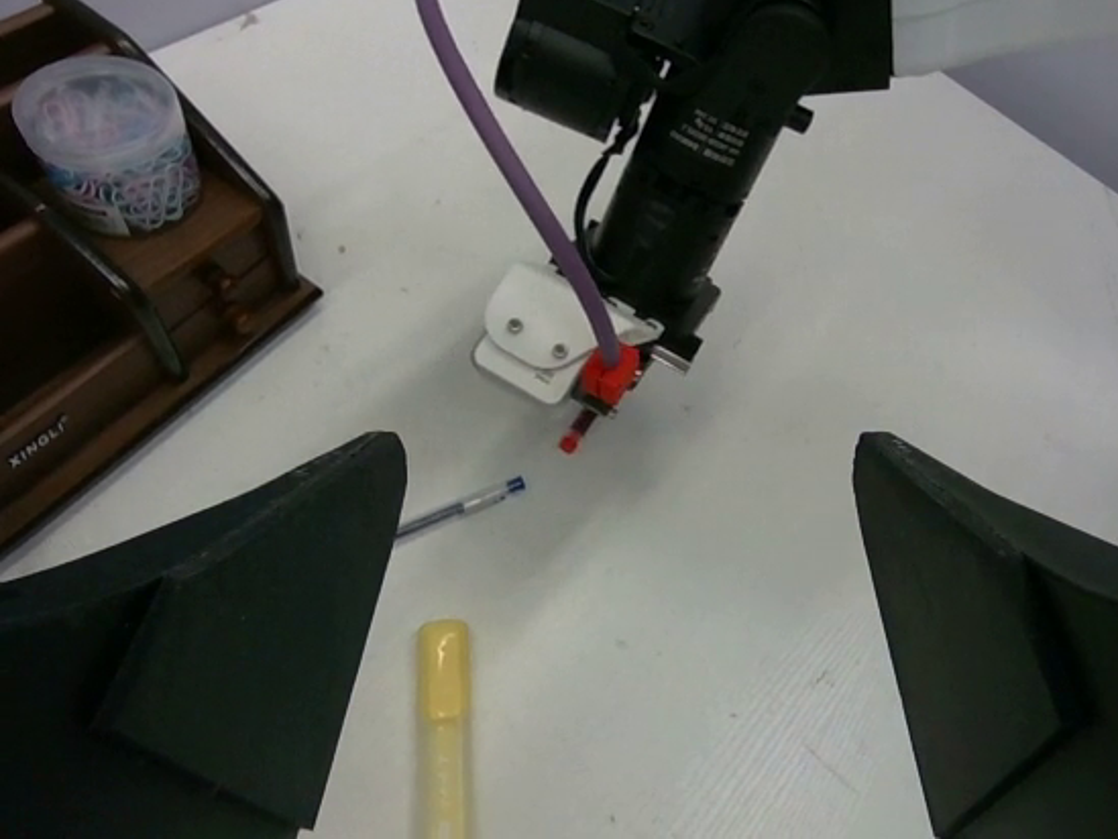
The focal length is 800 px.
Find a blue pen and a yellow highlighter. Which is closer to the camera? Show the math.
Blue pen: pixel (465, 510), depth ~ 41.9 cm
Yellow highlighter: pixel (442, 719), depth ~ 35.6 cm
Comparison: 35.6 < 41.9
Closer: yellow highlighter
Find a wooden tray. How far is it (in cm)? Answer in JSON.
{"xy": [123, 330], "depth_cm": 37.0}
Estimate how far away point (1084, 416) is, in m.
0.56
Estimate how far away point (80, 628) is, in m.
0.07
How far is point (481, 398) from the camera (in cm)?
45.6
